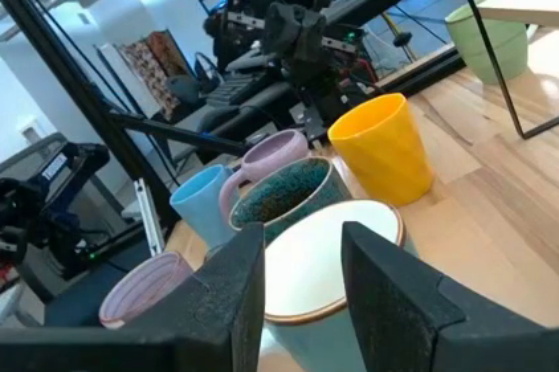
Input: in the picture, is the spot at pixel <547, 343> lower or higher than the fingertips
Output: The spot at pixel <547, 343> is lower in the picture.
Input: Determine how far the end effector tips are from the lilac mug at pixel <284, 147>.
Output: The fingertips are 0.390m from the lilac mug at pixel <284, 147>.
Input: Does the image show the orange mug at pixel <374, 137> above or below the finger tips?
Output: The orange mug at pixel <374, 137> appears above the finger tips in the image.
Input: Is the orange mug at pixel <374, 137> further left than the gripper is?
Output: Nope
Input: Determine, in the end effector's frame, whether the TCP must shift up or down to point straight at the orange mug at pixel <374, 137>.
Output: In the tool frame, the vertical direction toward the orange mug at pixel <374, 137> is down.
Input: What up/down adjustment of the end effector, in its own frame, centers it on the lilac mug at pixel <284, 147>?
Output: In the tool frame, the vertical correction needed to align with the lilac mug at pixel <284, 147> is 0.102m down.
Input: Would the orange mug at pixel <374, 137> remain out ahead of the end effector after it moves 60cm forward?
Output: Nope
